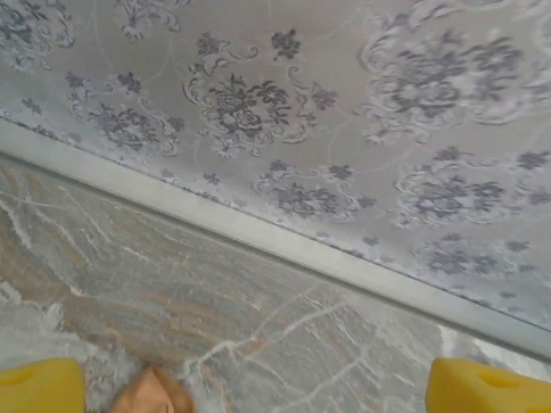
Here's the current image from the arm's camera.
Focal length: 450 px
> Pixel <257, 138> — depth (cm)? No need to be exact.
23 cm
> What is the true 3D distance from pixel <526, 55> to pixel <62, 336> (cm)? No need to be exact.
25 cm
> From the viewpoint of this shot, is pixel <402, 165> under 30 cm away? Yes or no?
yes
> Quick one: depth of pixel <309, 377> (cm)? No need to be exact.
28 cm
> Estimate, in the real 3D scene, the distance from pixel <100, 215> to pixel <402, 165>. Answer in cm. No need to be exact.
18 cm
> For this image, determine the depth of pixel <255, 274>. Answer in cm. No need to be exact.
29 cm
